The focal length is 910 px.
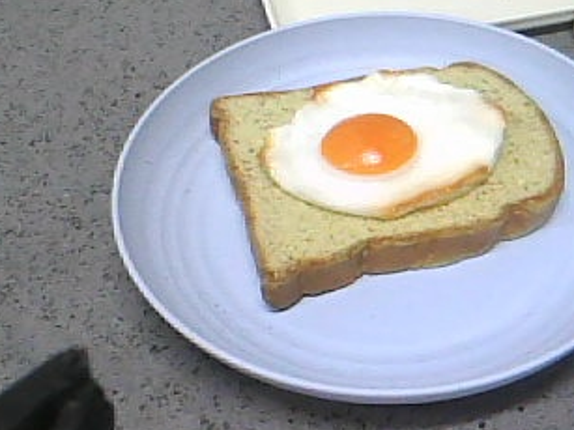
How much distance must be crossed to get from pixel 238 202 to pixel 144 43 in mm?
146

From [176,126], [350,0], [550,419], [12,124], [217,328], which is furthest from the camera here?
[350,0]

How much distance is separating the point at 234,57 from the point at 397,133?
102 mm

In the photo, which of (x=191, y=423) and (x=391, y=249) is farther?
(x=391, y=249)

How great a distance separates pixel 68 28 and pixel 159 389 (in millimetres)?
253

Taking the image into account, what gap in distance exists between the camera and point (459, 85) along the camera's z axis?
1.368 ft

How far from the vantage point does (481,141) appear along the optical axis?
1.243 ft

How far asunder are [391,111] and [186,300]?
0.121 metres

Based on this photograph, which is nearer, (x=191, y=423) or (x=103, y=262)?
(x=191, y=423)

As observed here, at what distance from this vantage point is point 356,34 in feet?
1.493

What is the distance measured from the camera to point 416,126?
38.7 cm

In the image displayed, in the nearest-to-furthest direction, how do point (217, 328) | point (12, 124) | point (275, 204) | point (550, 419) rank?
point (550, 419)
point (217, 328)
point (275, 204)
point (12, 124)

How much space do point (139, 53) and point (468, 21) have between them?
6.99 inches

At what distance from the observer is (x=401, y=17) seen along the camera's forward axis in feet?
1.483

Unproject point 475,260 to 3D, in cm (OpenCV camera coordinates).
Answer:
(7.8, 1.9, 37.4)

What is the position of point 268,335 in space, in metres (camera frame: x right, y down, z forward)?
(-0.007, 0.046, 0.354)

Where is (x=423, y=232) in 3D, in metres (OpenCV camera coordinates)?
(0.054, 0.007, 0.361)

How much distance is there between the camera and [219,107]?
42.1cm

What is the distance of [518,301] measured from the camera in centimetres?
35.9

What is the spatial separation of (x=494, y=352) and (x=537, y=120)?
0.118 metres

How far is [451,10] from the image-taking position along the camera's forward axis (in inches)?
19.92

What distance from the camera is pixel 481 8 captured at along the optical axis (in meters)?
0.504

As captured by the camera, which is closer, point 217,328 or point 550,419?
point 550,419
